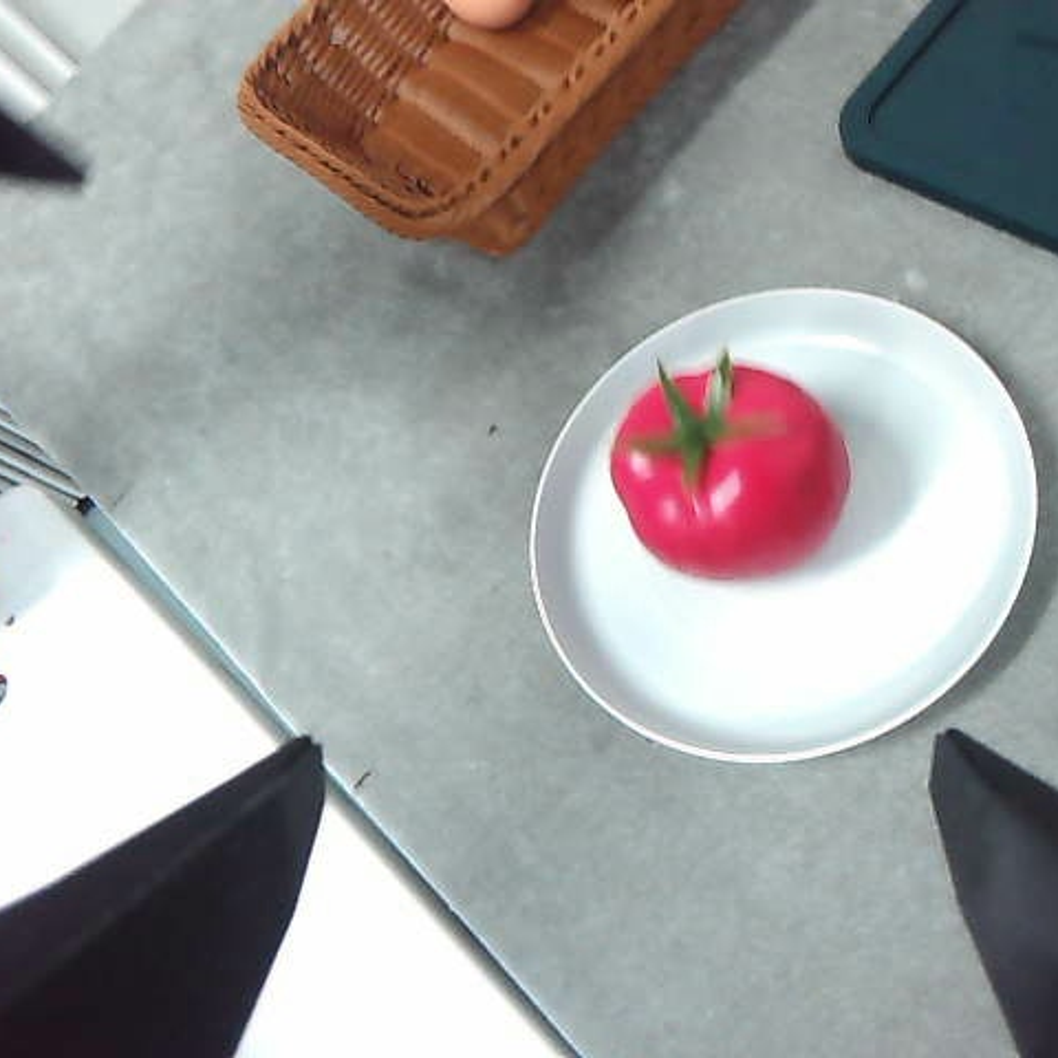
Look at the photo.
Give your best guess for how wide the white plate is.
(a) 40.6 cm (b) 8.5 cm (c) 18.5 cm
c
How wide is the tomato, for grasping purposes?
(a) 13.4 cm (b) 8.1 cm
b
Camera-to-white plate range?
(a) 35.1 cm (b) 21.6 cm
a
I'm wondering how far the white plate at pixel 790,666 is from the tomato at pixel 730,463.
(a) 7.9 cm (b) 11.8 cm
a
